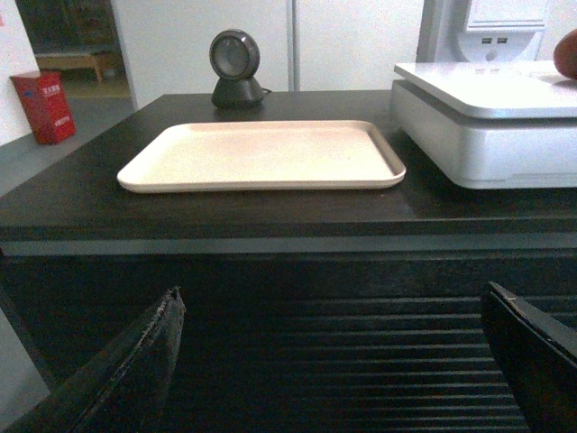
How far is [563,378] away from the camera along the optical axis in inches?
2.82

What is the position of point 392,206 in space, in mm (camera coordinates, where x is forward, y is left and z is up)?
(335, -88, 17)

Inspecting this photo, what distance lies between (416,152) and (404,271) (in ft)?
0.611

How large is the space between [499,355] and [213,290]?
0.935ft

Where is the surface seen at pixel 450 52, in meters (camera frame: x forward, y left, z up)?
(0.596, -0.252, 0.284)

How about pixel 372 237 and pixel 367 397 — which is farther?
pixel 367 397

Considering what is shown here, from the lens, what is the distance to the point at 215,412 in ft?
1.387

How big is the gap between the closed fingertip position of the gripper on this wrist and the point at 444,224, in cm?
24.4

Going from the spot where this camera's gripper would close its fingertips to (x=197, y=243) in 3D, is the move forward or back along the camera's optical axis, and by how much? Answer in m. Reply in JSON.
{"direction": "forward", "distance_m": 0.231}

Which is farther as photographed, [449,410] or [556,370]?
[449,410]

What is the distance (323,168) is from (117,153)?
0.926ft

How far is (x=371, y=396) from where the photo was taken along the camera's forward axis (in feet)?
1.364

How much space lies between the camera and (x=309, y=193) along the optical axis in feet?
1.194

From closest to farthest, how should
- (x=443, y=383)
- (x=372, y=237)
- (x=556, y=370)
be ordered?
(x=556, y=370) < (x=372, y=237) < (x=443, y=383)

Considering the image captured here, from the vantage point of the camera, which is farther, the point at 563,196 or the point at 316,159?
the point at 316,159

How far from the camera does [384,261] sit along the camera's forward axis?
13.08 inches

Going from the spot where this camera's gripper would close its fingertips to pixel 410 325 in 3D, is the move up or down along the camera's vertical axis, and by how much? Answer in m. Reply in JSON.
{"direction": "down", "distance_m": 0.080}

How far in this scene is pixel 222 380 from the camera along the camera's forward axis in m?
0.398

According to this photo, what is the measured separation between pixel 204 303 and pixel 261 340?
7.2cm

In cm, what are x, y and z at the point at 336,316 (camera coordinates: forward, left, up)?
(36.0, -3.9, -9.2)

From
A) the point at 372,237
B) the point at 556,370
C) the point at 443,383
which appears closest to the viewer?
the point at 556,370

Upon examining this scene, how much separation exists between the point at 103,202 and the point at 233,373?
0.224 meters

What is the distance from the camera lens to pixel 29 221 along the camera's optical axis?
0.330 metres

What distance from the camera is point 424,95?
0.418 metres

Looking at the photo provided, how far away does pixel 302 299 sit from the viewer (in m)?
0.348

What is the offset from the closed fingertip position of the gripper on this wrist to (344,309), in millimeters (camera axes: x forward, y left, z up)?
(257, -38, -62)

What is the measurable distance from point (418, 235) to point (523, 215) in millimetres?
92
